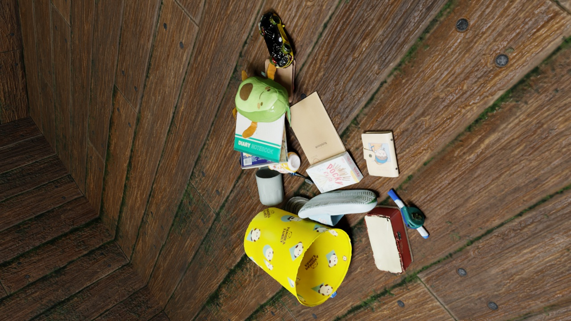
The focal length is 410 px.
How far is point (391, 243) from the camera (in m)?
1.032
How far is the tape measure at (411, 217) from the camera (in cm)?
99.6
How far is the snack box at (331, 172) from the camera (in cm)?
113.5
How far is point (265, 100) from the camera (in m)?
1.077
